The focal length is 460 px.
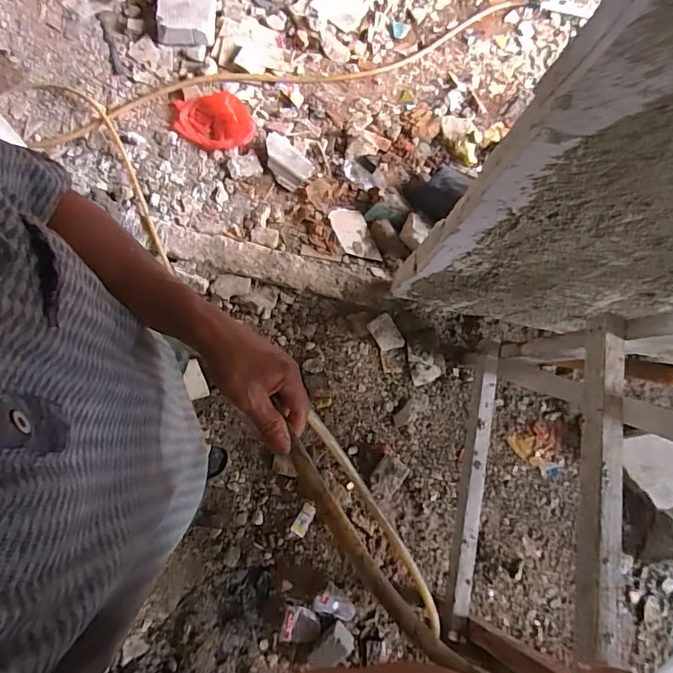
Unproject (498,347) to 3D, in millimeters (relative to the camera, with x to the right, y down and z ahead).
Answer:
(402, 24, 1197)

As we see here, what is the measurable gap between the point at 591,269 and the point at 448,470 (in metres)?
0.657

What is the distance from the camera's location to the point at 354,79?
1.663 metres

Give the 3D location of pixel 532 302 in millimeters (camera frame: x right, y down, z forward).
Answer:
(505, -93, 1236)

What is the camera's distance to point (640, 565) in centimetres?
132.0

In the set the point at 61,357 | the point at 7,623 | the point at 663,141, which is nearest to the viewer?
the point at 7,623

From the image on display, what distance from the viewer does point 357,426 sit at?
4.456ft

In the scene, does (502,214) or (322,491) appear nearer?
(322,491)

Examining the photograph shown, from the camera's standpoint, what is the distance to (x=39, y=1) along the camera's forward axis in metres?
1.523

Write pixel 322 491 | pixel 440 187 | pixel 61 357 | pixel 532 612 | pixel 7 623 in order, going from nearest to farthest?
pixel 7 623, pixel 61 357, pixel 322 491, pixel 532 612, pixel 440 187

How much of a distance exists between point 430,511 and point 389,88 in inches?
56.30

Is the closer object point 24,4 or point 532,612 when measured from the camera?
point 532,612

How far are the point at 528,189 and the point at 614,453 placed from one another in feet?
1.444

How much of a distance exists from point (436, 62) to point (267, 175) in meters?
0.812

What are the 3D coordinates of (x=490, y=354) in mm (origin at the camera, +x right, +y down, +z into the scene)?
(386, 42, 1209)

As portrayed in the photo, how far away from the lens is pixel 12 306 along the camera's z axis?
0.763 feet

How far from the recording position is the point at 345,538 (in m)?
0.388

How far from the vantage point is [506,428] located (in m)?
1.402

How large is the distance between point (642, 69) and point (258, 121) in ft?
4.243

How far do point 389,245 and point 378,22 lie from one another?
0.970 metres

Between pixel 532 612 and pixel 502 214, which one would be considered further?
pixel 532 612

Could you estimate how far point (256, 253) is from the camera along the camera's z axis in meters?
1.405

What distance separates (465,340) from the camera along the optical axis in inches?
56.36
